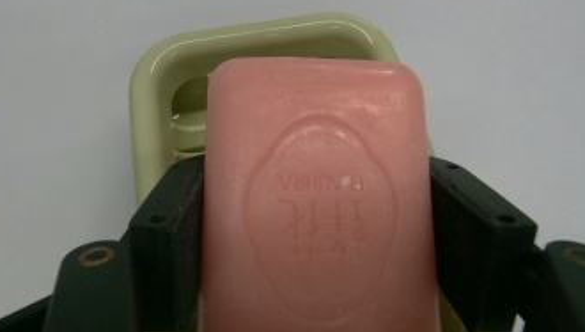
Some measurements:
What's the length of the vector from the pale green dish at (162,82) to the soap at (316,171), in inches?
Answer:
It comes to 2.5 inches.
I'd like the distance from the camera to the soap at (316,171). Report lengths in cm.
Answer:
Around 8.0 centimeters.
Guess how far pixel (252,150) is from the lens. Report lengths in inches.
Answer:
Roughly 3.2 inches.
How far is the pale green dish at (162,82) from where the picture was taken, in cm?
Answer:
The depth is 11.7 centimeters.
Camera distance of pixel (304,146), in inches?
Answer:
I'd say 3.2 inches.
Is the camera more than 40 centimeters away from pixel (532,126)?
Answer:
no
